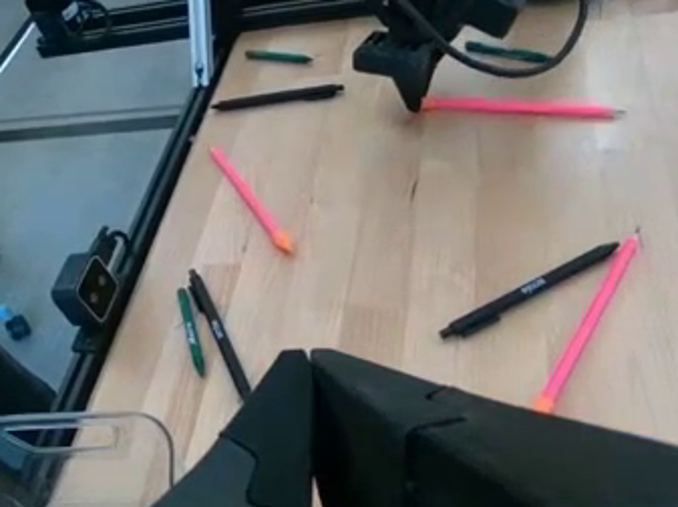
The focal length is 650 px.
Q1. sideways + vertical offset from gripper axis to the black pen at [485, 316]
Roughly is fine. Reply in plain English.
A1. In the gripper's frame, pointing the fingers straight at the black pen at [485, 316] calls for a shift of 0.15 m right and 0.14 m down.

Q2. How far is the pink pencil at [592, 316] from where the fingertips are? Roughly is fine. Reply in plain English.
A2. The gap from the gripper tips to the pink pencil at [592, 316] is around 0.39 m.

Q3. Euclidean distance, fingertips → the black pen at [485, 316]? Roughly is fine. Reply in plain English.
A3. The separation between the fingertips and the black pen at [485, 316] measures 0.38 m.

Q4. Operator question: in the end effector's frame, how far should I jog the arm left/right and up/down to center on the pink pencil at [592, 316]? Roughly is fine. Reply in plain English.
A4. To center the pink pencil at [592, 316] on the tool axis, the gripper moves 0.21 m right and 0.13 m down.

